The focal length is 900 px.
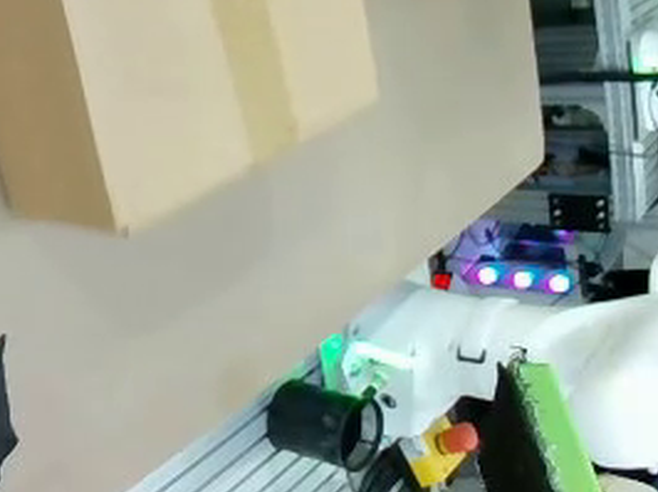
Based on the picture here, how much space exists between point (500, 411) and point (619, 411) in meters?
0.76

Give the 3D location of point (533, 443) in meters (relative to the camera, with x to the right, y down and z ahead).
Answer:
(0.031, 0.030, 0.131)

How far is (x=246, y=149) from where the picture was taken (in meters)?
0.53

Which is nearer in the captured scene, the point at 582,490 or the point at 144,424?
the point at 582,490

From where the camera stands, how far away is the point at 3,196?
51.5cm

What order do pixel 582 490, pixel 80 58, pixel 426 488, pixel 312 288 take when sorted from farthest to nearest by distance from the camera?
1. pixel 426 488
2. pixel 312 288
3. pixel 80 58
4. pixel 582 490

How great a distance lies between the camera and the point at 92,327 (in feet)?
1.91

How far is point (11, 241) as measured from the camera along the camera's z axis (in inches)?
20.62

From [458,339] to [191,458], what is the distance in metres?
0.31

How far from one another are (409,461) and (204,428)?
0.53 m

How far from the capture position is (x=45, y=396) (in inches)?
21.91

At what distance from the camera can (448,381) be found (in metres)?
1.02

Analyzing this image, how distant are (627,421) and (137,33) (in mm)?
625

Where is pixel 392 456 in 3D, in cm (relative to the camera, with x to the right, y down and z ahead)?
(8.7, 27.5, 115.7)

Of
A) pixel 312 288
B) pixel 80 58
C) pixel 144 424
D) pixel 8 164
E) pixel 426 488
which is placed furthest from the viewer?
pixel 426 488

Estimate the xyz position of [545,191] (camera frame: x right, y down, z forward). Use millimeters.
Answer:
(533, -125, 2163)

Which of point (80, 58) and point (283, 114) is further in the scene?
point (283, 114)

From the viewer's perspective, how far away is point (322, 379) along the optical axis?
104.5 centimetres

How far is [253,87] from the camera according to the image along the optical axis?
52.7 cm

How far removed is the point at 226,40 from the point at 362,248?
1.145 ft

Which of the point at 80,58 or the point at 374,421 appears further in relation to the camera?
the point at 374,421

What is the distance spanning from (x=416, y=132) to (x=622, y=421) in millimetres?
351

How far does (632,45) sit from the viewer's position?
6.085 ft
